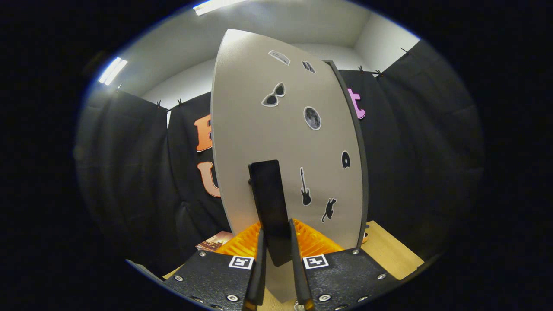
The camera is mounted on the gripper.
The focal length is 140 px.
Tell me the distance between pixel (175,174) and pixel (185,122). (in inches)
Looks like 19.0 in.
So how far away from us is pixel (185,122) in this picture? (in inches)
Depth: 36.2 in.
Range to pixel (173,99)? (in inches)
Looks like 39.7 in.
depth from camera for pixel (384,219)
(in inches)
I'd say 30.3 in.
